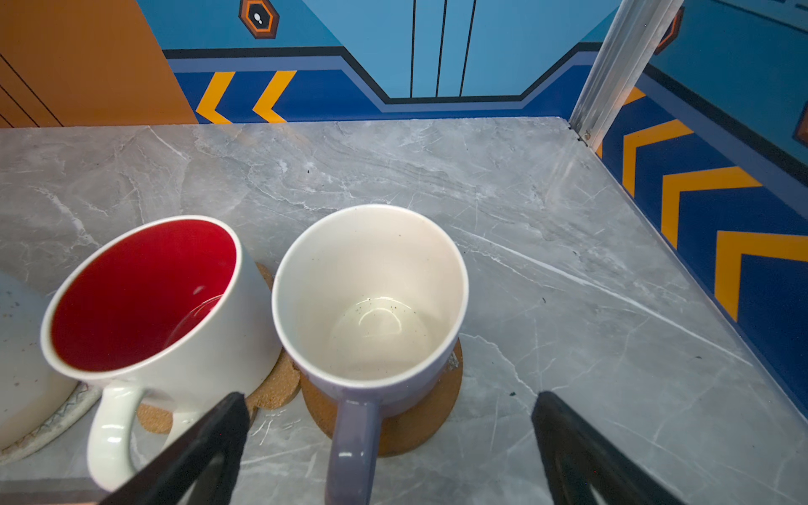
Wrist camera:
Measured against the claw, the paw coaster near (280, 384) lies left.
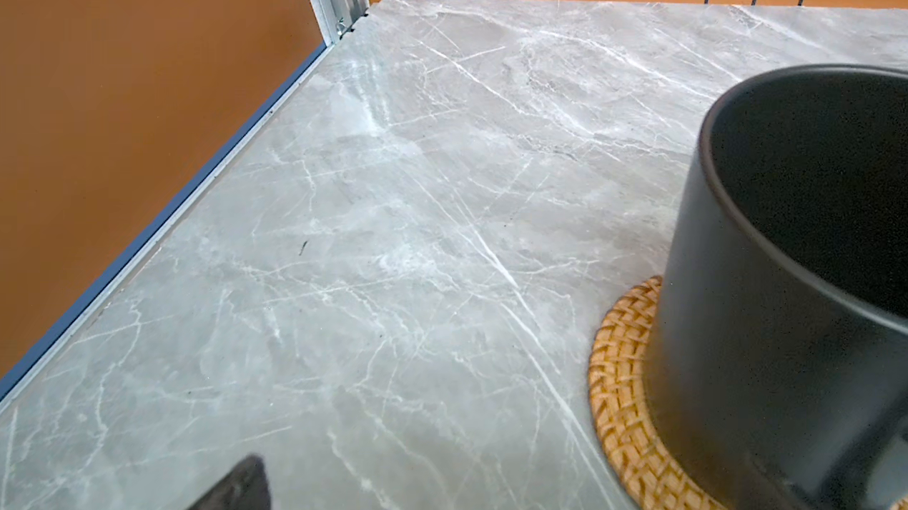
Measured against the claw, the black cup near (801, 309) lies right.
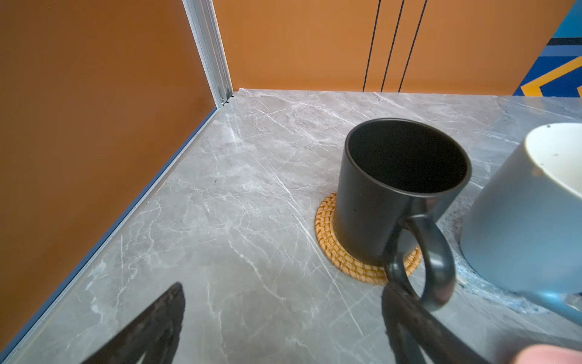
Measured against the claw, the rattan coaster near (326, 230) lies right.
